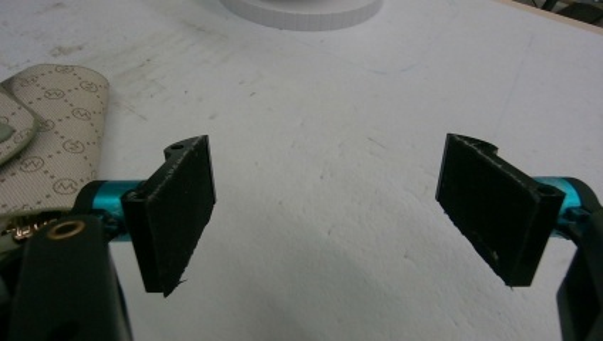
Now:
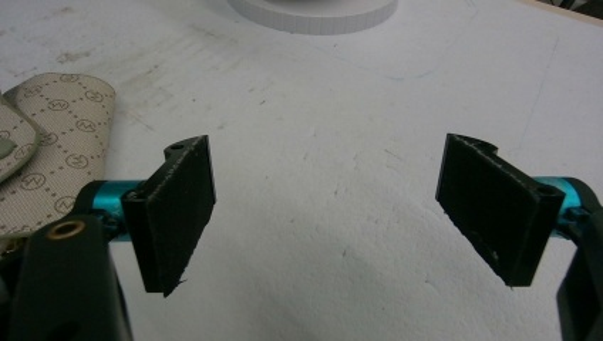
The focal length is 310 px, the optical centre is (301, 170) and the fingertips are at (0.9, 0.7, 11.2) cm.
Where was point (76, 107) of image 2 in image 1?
[71, 96]
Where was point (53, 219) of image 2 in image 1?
[51, 202]
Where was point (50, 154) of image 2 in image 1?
[47, 139]
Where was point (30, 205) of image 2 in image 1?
[30, 185]
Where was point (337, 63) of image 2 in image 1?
[324, 57]
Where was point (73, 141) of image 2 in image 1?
[69, 128]
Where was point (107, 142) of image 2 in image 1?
[102, 130]
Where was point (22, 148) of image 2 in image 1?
[20, 133]
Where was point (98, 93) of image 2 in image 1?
[93, 83]
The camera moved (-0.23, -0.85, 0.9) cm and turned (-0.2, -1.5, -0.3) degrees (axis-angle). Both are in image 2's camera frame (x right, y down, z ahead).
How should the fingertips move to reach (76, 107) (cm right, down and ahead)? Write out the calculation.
Match in image 1: (71, 96)
Lens distortion: small
With the camera's turn undone = (71, 96) rotated by (0.2, 1.5, 0.3) degrees = (84, 95)
Parallax in y = 95 - 107 = -12 px
Pixels from centre = 95 - 170 = -75 px
Depth = (focal length × move down - pixels from centre × move ahead) / parallax = (310 × (-0.85) - (-75) × 0.9) / (-12) = (-263.5 - (-67.5)) / (-12) = -196 / (-12) = 16.3 cm
Right of the camera ≈ -12.0 cm
Down from the camera ≈ -3.3 cm
From the fingertips = (right, down, depth) - fingertips = (-12.0, -3.3, 16.3) - (0.9, 0.7, 11.2) = (-12.9, -4.0, 5.1) cm
Is that point where the fingertips would close? no
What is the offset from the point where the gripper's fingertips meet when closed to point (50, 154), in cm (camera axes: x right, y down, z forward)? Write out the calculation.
Match in image 1: (47, 139)
Lens distortion: small
With the camera's turn undone = (47, 139) rotated by (0.2, 1.5, 0.3) degrees = (60, 137)
Parallax in y = 137 - 154 = -17 px
Pixels from centre = 137 - 170 = -33 px
Depth = (focal length × move down - pixels from centre × move ahead) / parallax = (310 × (-0.85) - (-33) × 0.9) / (-17) = (-263.5 - (-29.7)) / (-17) = -233.8 / (-17) = 13.8 cm
Right of the camera = (x - centre x) × depth / focal length = (50 - 301) × 13.8 / 310 = -11.2 cm
Down from the camera = (y - centre y) × depth / focal length = (154 - 170) × 13.8 / 310 = -0.7 cm
From the fingertips = (right, down, depth) - fingertips = (-11.2, -0.7, 13.8) - (0.9, 0.7, 11.2) = (-12.1, -1.4, 2.6) cm
Is that point where the fingertips would close? no
